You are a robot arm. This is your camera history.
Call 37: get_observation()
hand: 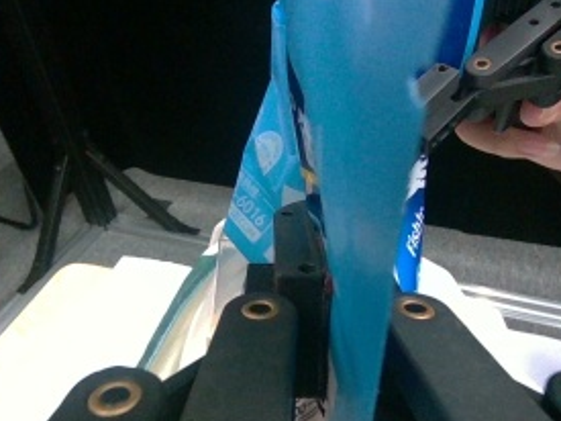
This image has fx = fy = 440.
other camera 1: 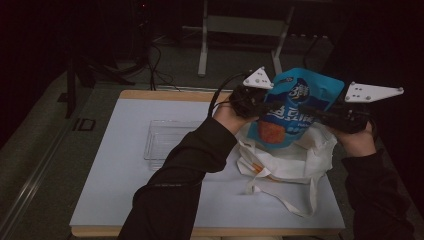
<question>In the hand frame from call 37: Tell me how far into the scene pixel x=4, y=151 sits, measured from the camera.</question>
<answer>approximately 2.02 m</answer>
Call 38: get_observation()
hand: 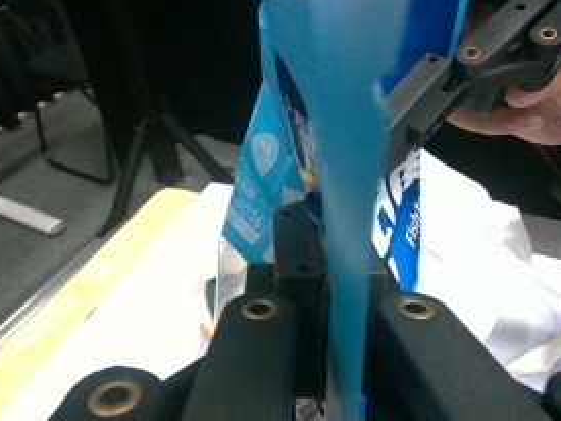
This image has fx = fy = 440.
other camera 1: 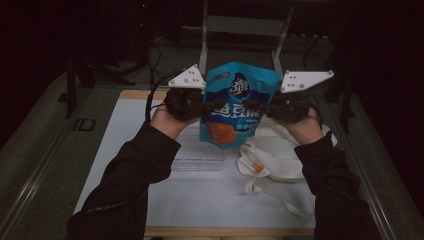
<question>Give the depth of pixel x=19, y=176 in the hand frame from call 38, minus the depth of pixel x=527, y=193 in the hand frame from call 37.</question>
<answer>0.66 m</answer>
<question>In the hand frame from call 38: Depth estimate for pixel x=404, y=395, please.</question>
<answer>approximately 0.06 m</answer>
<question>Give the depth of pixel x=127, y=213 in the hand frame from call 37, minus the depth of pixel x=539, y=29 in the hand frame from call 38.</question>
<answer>1.46 m</answer>
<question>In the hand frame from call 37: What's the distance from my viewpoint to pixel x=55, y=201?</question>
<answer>approximately 1.40 m</answer>
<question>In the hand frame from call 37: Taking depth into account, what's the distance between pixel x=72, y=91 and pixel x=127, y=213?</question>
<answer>approximately 0.46 m</answer>
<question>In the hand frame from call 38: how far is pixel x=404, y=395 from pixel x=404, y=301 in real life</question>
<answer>approximately 0.02 m</answer>
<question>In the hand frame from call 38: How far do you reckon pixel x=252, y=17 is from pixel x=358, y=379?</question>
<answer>approximately 1.48 m</answer>
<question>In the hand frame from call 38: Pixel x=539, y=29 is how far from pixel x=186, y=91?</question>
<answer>approximately 1.64 m</answer>
